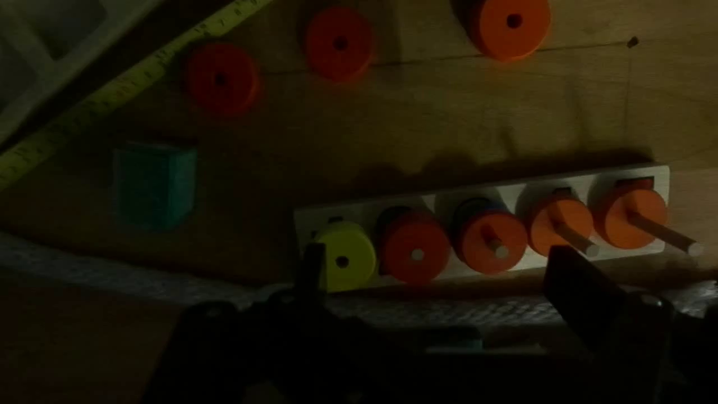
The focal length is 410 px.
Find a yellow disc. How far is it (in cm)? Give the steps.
Location: (350, 262)
Edge pixels: (341, 221), (352, 289)
Size in the image = sqrt((352 - 341)**2 + (289 - 221)**2) = 69 px
Actual size ~ 3.8 cm
Depth = focal length * actual size / size in the image = 410 * 3.8 / 69 = 22.6 cm
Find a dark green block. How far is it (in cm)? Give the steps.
Location: (155, 167)
Edge pixels: (152, 230), (155, 144)
Size in the image = sqrt((155 - 152)**2 + (230 - 144)**2) = 86 px
Actual size ~ 4.3 cm
Depth = focal length * actual size / size in the image = 410 * 4.3 / 86 = 20.5 cm
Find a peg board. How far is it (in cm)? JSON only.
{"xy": [519, 192], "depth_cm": 23.6}
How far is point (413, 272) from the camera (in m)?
0.225
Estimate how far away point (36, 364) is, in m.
0.274
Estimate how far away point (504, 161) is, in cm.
24.3
